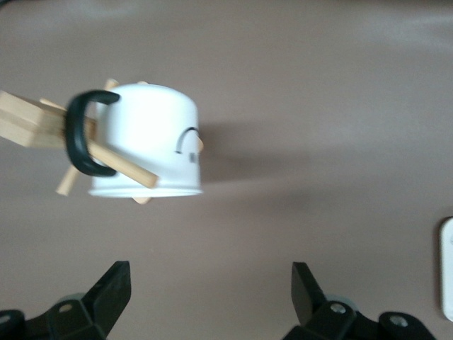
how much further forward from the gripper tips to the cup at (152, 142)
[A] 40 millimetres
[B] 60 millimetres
[B]
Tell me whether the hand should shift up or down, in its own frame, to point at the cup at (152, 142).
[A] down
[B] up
[B]
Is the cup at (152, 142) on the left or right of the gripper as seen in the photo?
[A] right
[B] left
[B]
